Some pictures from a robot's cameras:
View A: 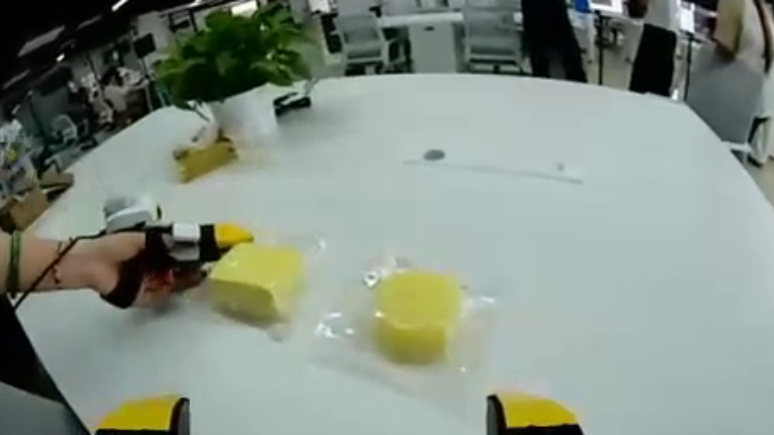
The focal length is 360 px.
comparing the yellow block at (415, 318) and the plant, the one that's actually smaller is the yellow block.
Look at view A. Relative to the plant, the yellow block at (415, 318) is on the right in the image.
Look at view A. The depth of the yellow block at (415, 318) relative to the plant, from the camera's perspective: closer.
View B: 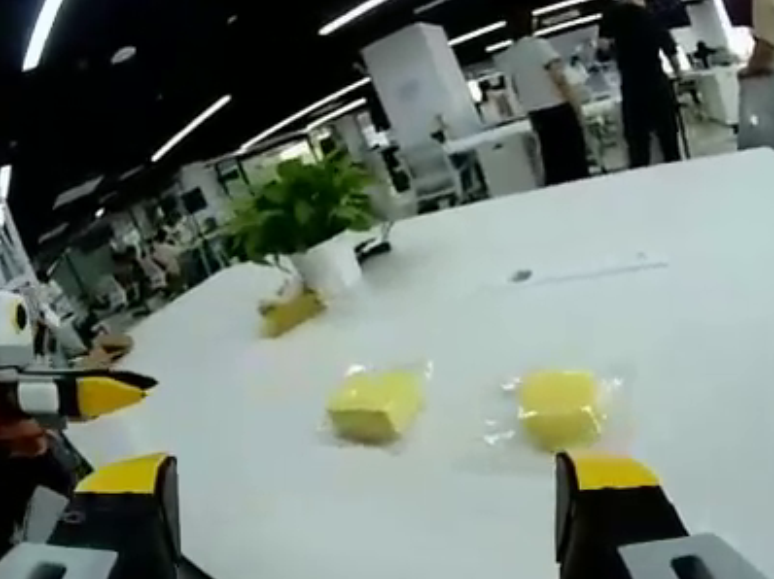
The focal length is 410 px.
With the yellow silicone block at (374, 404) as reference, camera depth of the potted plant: farther.
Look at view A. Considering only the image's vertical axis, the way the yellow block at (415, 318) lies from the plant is down.
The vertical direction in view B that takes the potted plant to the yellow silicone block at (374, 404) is down.
